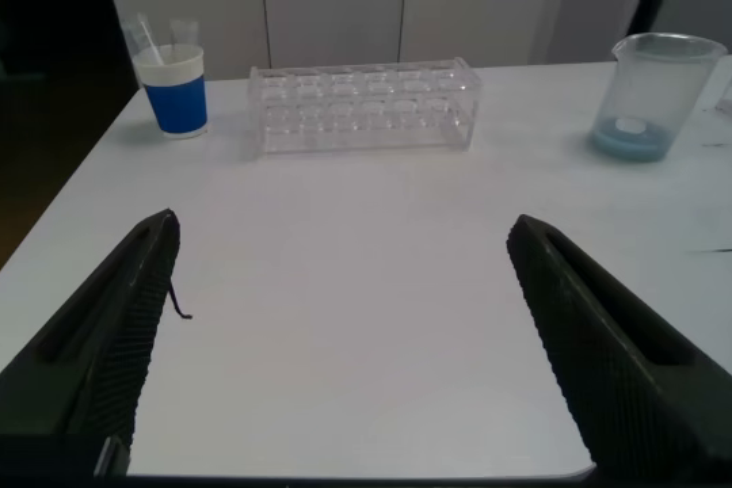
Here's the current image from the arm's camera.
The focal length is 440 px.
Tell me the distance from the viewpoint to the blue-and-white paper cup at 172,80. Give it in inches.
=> 18.9 inches, roughly.
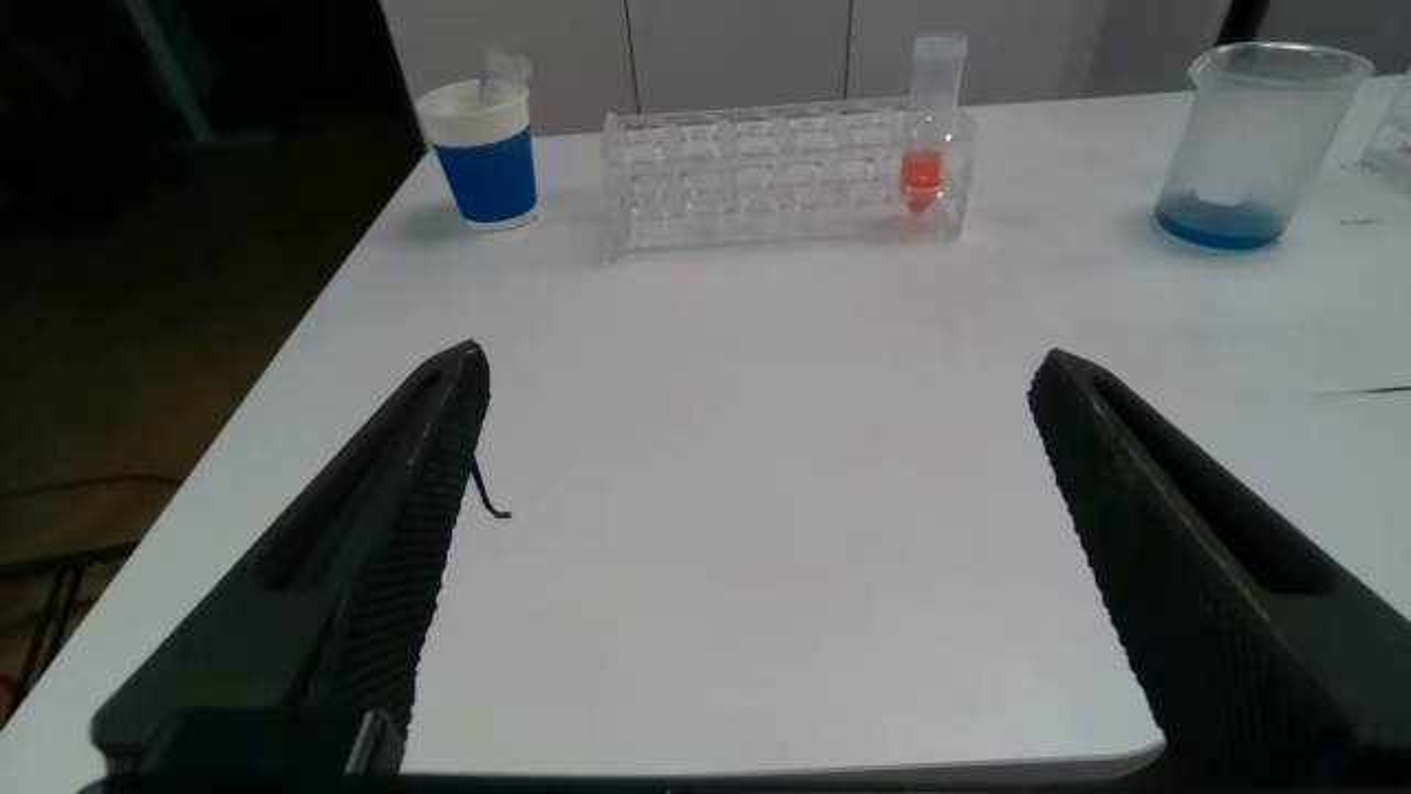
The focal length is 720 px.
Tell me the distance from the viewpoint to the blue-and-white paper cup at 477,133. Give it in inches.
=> 19.0 inches, roughly.
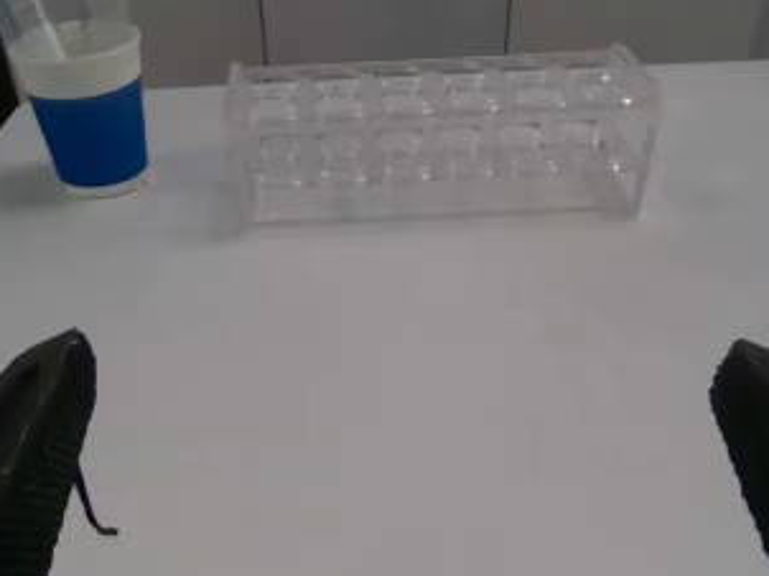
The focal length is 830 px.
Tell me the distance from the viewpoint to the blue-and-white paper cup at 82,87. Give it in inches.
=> 19.0 inches, roughly.
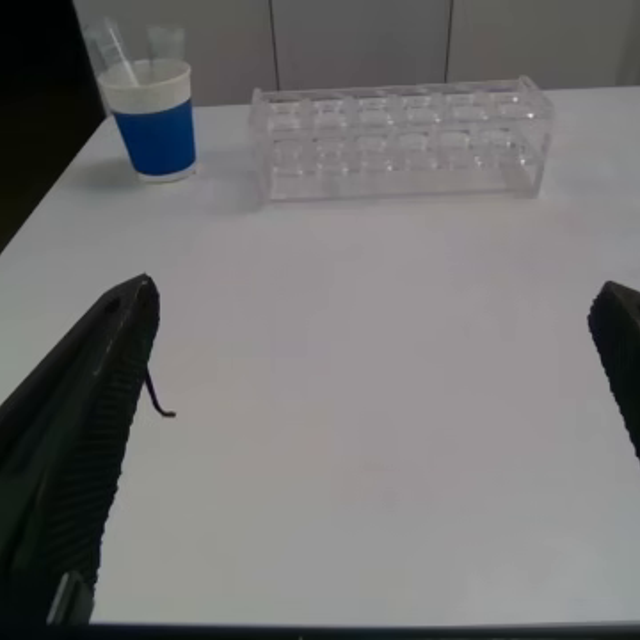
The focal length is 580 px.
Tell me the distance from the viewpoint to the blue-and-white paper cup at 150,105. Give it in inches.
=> 19.0 inches, roughly.
